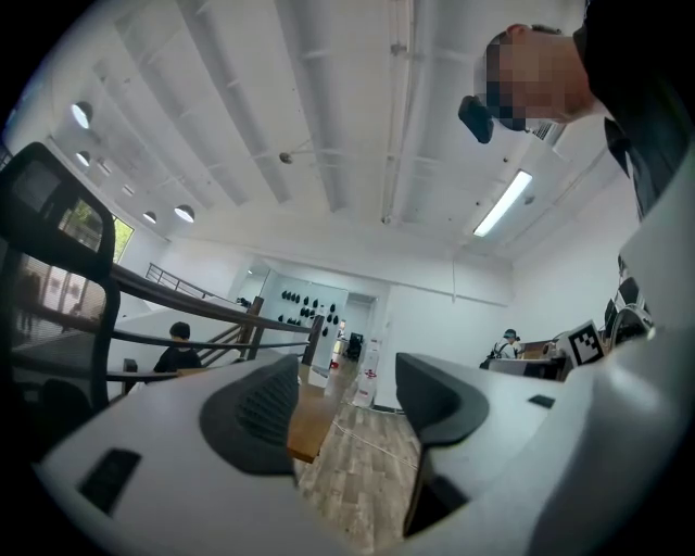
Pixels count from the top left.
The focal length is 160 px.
Let me check the distance from the surface at (x=349, y=405) to the surface at (x=294, y=127). (Unit: m) about 4.5 metres
What's the distance to the surface at (x=402, y=241) from the camera position, in m? about 3.1 metres
Looking at this photo, what's the depth of the surface at (x=279, y=283), in m? about 5.1 metres
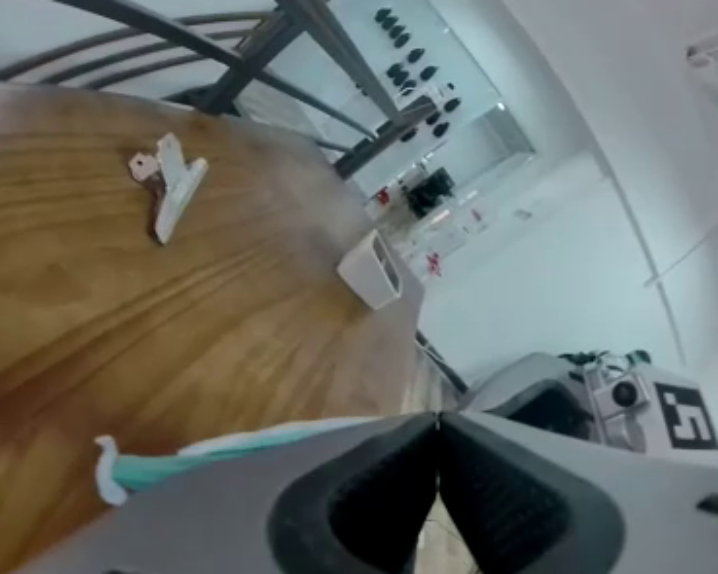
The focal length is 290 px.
Let me check the distance from the surface at (x=467, y=267) to the surface at (x=491, y=78). (Unit: m) about 2.7 metres
What's the distance to the surface at (x=310, y=53) from the camera position, in m? about 3.6 metres
Looking at this photo, what's the depth of the surface at (x=637, y=273), in m? about 1.8 metres
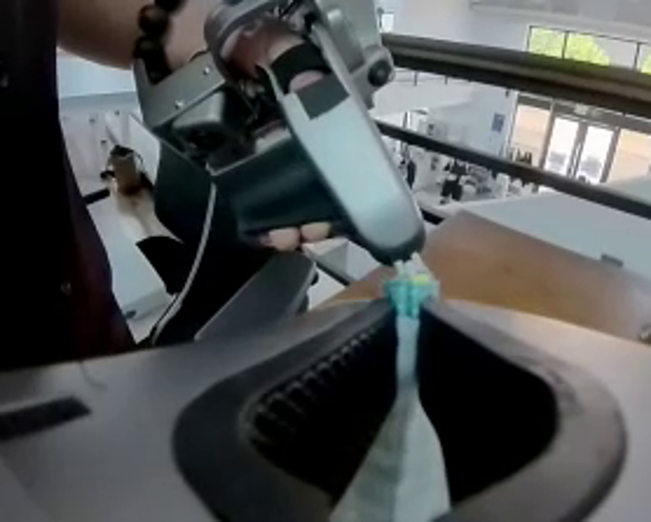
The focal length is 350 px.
Let me check the distance from the surface at (x=118, y=188) to the surface at (x=504, y=284). (Unit: m) about 2.1 metres
What's the distance to the surface at (x=462, y=251) from the camera position, in m? about 0.5 metres
Looking at this photo, what's the depth of the surface at (x=567, y=90), in m? about 0.5 metres
